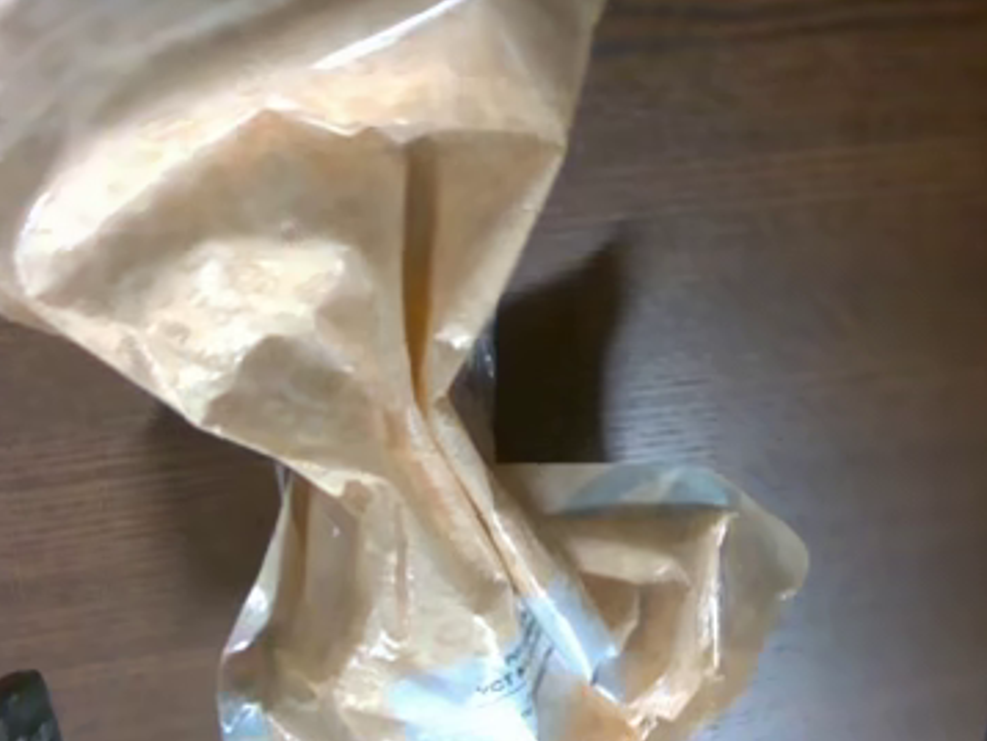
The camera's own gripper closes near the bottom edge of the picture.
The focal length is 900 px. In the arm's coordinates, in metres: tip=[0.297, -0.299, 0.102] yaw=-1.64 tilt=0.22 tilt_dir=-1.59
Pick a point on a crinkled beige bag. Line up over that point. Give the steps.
Crinkled beige bag: pixel (180, 119)
Spot straight below the gripper: (455, 463)
Error right in the picture ≈ -0.037 m
Error up in the picture ≈ 0.054 m
Picture right, in the arm's axes = (cos(yaw), sin(yaw)) = (cos(-1.64), sin(-1.64)) = (-0.069, -0.998)
Picture up, in the arm's axes = (-sin(yaw), cos(yaw)) = (0.998, -0.069)
Move = error right × picture right + error up × picture up = -0.037 × (-0.069, -0.998) + 0.054 × (0.998, -0.069) = (0.056, 0.033) m
New position = tip + move = (0.297, -0.299) + (0.056, 0.033) = (0.353, -0.266) m
Length of the move = √(0.056² + 0.033²) = 0.065 m
Already lined up (within 0.02 m)? 0.065 ≥ 0.02, so no
